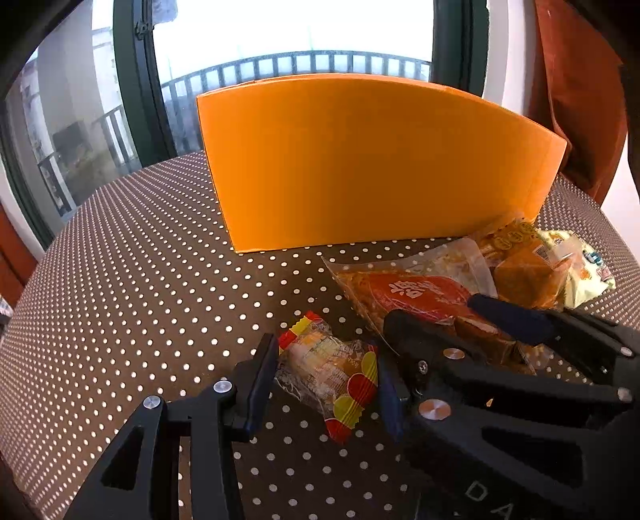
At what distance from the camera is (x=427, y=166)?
0.137 meters

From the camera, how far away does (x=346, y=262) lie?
173 mm

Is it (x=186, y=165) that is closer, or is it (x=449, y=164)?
(x=449, y=164)

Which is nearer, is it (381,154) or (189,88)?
(381,154)

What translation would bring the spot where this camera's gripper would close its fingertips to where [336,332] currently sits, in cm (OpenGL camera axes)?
(0.7, 0.4, -0.7)

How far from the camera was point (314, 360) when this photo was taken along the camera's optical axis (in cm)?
9.6

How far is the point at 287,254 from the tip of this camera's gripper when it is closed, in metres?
0.077

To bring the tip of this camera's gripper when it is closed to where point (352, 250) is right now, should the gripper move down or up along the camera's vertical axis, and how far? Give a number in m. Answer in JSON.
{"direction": "up", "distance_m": 0.055}

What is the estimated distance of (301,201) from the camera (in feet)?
0.499

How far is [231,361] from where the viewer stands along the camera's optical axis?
0.125 metres

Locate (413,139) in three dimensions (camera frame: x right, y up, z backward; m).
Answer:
(0.052, 0.081, -0.122)

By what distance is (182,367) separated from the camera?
4.75 inches

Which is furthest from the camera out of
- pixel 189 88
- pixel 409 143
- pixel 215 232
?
pixel 189 88

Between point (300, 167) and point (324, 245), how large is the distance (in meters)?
0.067

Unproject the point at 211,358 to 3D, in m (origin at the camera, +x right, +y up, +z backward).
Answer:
(-0.065, -0.046, -0.126)

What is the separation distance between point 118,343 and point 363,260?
0.192m

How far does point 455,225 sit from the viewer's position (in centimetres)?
17.9

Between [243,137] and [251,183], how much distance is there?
31mm

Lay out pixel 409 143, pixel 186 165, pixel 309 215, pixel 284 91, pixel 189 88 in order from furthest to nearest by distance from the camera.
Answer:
pixel 189 88
pixel 186 165
pixel 309 215
pixel 409 143
pixel 284 91

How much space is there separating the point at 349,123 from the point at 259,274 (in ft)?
0.373

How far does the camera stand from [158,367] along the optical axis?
0.119 metres

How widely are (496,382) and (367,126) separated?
0.131 m

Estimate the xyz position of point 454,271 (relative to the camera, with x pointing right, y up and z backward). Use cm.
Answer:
(8.9, 0.5, -15.3)

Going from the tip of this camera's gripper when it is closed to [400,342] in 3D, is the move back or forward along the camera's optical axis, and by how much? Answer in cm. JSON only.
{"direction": "back", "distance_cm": 3.7}

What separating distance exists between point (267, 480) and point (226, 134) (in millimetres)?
177

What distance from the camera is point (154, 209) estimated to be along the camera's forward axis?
0.245 m

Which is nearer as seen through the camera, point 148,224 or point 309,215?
point 309,215
